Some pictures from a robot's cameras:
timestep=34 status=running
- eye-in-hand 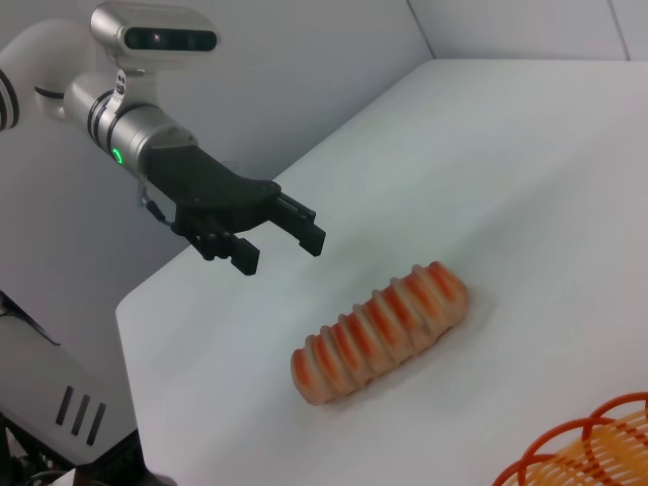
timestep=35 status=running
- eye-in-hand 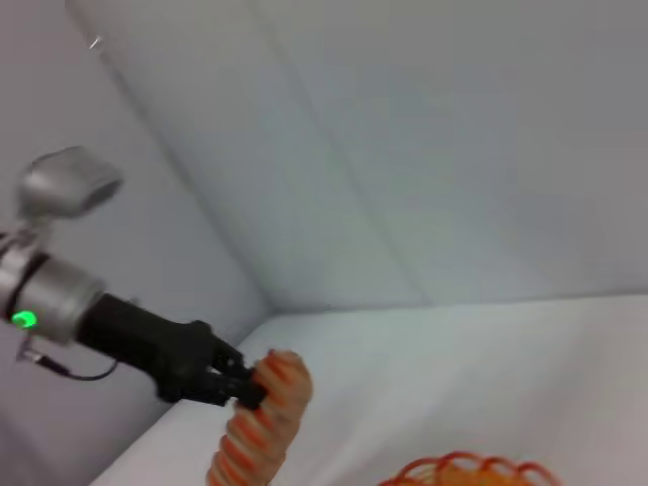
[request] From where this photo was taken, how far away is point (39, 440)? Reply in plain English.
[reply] 820 mm.
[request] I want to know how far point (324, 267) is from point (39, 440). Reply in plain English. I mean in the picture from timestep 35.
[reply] Best guess: 441 mm.
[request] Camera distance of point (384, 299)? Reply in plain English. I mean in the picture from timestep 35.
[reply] Close to 767 mm.
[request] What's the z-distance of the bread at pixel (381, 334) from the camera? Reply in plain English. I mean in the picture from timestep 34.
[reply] 433 mm from the camera.
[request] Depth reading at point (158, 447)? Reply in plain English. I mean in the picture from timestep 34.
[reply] Maybe 531 mm.
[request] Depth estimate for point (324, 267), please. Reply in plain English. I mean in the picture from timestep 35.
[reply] I'd say 824 mm.
